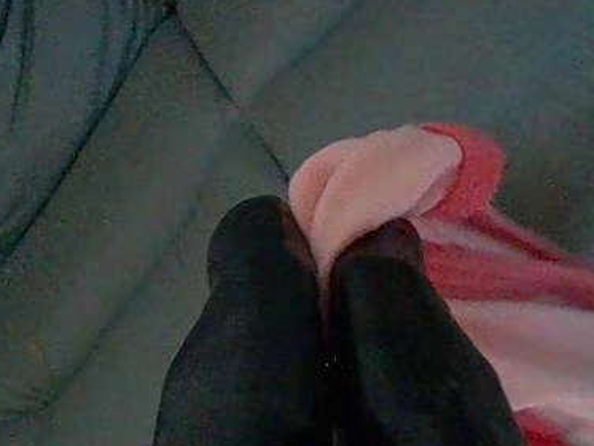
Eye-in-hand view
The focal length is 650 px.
which farther the spot at (476, 94) or the spot at (39, 137) = The spot at (39, 137).
sensor-to-spot at (2, 104) distance = 74 cm.
depth diff the spot at (113, 293) - the spot at (585, 72) = 28 cm.
closest between the spot at (29, 185) and the spot at (562, 11) = The spot at (562, 11).
estimated 3D distance, the spot at (113, 293) to the spot at (39, 137) = 23 cm.
